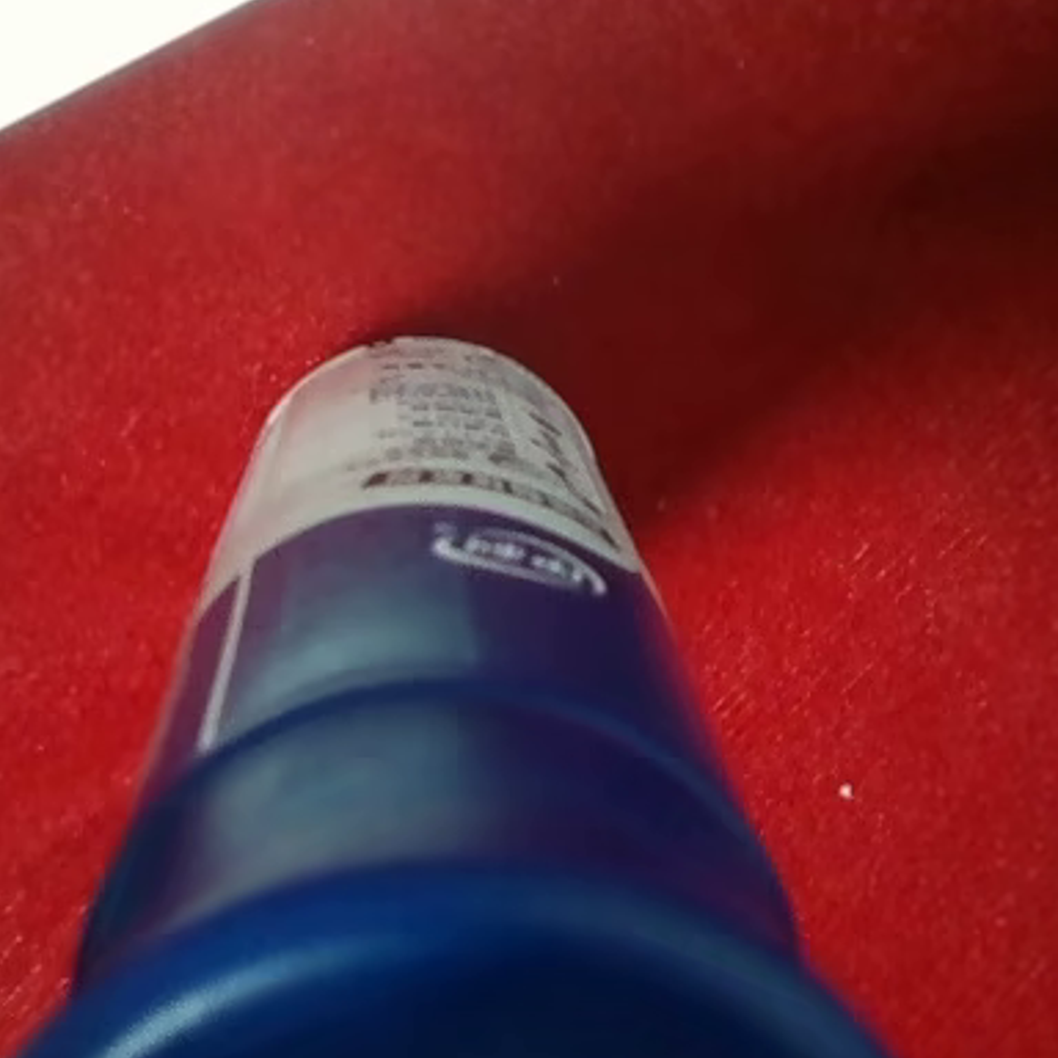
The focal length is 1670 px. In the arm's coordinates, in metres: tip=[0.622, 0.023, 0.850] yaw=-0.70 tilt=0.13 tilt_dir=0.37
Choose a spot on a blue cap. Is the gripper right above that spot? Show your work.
Blue cap: pixel (458, 979)
Spot straight below the gripper: (439, 507)
Error right in the picture ≈ -0.007 m
Error up in the picture ≈ 0.027 m, after correcting for the viewing angle (in raw pixels, the point is below the landing spot)
Picture right, in the arm's axes = (cos(yaw), sin(yaw)) = (cos(-0.70), sin(-0.70)) = (0.765, -0.644)
Picture up, in the arm's axes = (-sin(yaw), cos(yaw)) = (0.644, 0.765)
Move = error right * picture right + error up * picture up = -0.007 * (0.765, -0.644) + 0.027 * (0.644, 0.765) = (0.012, 0.025) m
New position = tip + move = (0.622, 0.023) + (0.012, 0.025) = (0.634, 0.048) m
Distance to move = sqrt(0.012^2 + 0.025^2) = 0.028 m
Lined up (within 0.02 m)? 0.028 >= 0.02, so no
